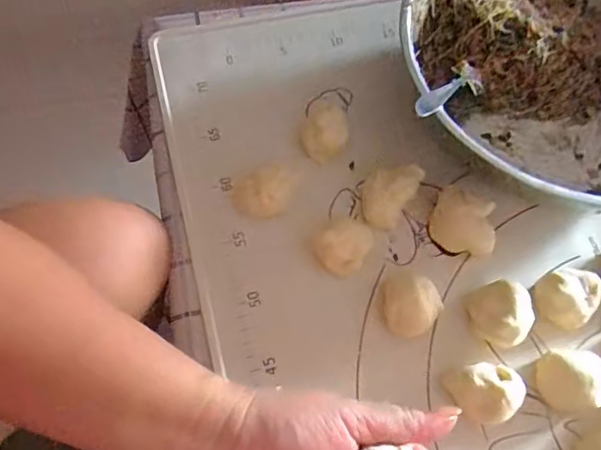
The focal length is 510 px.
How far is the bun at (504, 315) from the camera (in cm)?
35.3
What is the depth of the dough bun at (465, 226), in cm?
38.4
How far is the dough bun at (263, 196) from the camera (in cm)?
39.1
